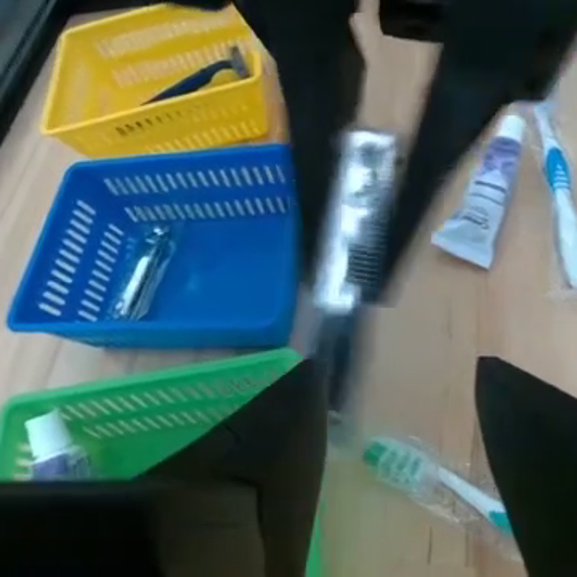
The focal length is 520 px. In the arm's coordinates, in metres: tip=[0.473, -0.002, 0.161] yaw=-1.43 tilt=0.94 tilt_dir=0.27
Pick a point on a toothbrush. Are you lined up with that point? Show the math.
Toothbrush: pixel (403, 465)
Going straight down, the gripper lands at: (442, 518)
Gap right in the picture ≈ -0.016 m
Gap up in the picture ≈ 0.021 m
Picture right, in the arm's axes = (cos(yaw), sin(yaw)) = (cos(-1.43), sin(-1.43)) = (0.140, -0.990)
Picture up, in the arm's axes = (-sin(yaw), cos(yaw)) = (0.990, 0.140)
Move = gap right × picture right + gap up × picture up = -0.016 × (0.140, -0.990) + 0.021 × (0.990, 0.140) = (0.019, 0.019) m
New position = tip + move = (0.473, -0.002) + (0.019, 0.019) = (0.492, 0.017) m
Length of the move = √(0.019² + 0.019²) = 0.027 m
Lined up (within 0.02 m)? 0.027 ≥ 0.02, so no
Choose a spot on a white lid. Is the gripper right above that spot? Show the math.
White lid: pixel (50, 439)
Going straight down, the gripper lands at: (442, 518)
Gap right in the picture ≈ -0.177 m
Gap up in the picture ≈ 0.030 m
Picture right, in the arm's axes = (cos(yaw), sin(yaw)) = (cos(-1.43), sin(-1.43)) = (0.140, -0.990)
Picture up, in the arm's axes = (-sin(yaw), cos(yaw)) = (0.990, 0.140)
Move = gap right × picture right + gap up × picture up = -0.177 × (0.140, -0.990) + 0.030 × (0.990, 0.140) = (0.005, 0.179) m
New position = tip + move = (0.473, -0.002) + (0.005, 0.179) = (0.478, 0.177) m
Length of the move = √(0.005² + 0.179²) = 0.179 m
Lined up (within 0.02 m)? 0.179 ≥ 0.02, so no
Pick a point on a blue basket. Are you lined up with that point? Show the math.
Blue basket: pixel (217, 193)
Going straight down, the gripper lands at: (442, 518)
Gap right in the picture ≈ -0.122 m
Gap up in the picture ≈ 0.186 m
Picture right, in the arm's axes = (cos(yaw), sin(yaw)) = (cos(-1.43), sin(-1.43)) = (0.140, -0.990)
Picture up, in the arm's axes = (-sin(yaw), cos(yaw)) = (0.990, 0.140)
Move = gap right × picture right + gap up × picture up = -0.122 × (0.140, -0.990) + 0.186 × (0.990, 0.140) = (0.167, 0.147) m
New position = tip + move = (0.473, -0.002) + (0.167, 0.147) = (0.640, 0.145) m
Length of the move = √(0.167² + 0.147²) = 0.222 m
Lined up (within 0.02 m)? 0.222 ≥ 0.02, so no
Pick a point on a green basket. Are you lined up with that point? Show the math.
Green basket: pixel (138, 415)
Going straight down, the gripper lands at: (442, 518)
Gap right in the picture ≈ -0.147 m
Gap up in the picture ≈ 0.047 m
Picture right, in the arm's axes = (cos(yaw), sin(yaw)) = (cos(-1.43), sin(-1.43)) = (0.140, -0.990)
Picture up, in the arm's axes = (-sin(yaw), cos(yaw)) = (0.990, 0.140)
Move = gap right × picture right + gap up × picture up = -0.147 × (0.140, -0.990) + 0.047 × (0.990, 0.140) = (0.026, 0.152) m
New position = tip + move = (0.473, -0.002) + (0.026, 0.152) = (0.499, 0.150) m
Length of the move = √(0.026² + 0.152²) = 0.154 m
Lined up (within 0.02 m)? 0.154 ≥ 0.02, so no
